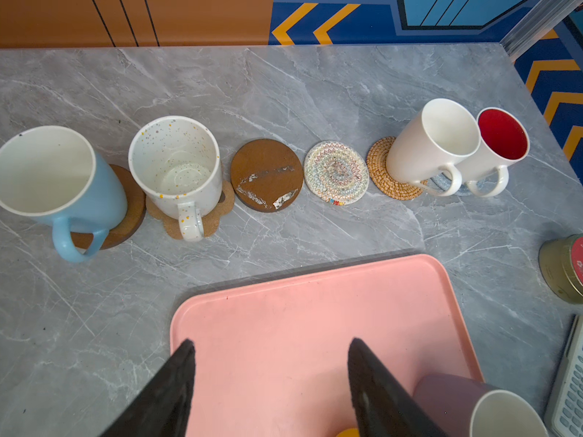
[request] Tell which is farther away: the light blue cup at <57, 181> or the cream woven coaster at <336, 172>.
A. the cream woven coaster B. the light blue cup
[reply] A.
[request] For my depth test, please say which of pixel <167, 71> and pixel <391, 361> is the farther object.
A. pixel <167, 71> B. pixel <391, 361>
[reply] A.
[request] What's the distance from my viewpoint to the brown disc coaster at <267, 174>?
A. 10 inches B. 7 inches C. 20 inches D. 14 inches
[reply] D.
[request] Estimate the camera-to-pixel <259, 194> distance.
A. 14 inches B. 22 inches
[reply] A.
